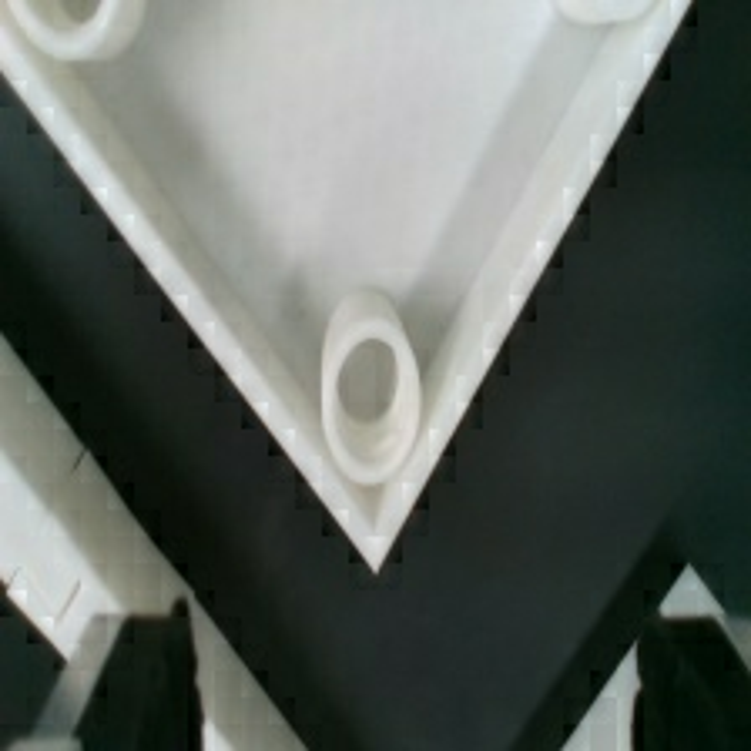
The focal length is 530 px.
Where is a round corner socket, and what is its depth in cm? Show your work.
Pixel: (370, 450)
Opposite edges: (323, 387), (420, 387)
Span in pixels = 420 - 323 = 97 px
Physical span ≈ 3.2 cm
Depth = focal length * physical span / span in pixels = 530 * 3.2 / 97 = 17.5 cm
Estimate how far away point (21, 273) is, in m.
0.179
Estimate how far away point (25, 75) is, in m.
0.147
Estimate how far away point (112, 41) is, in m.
0.158
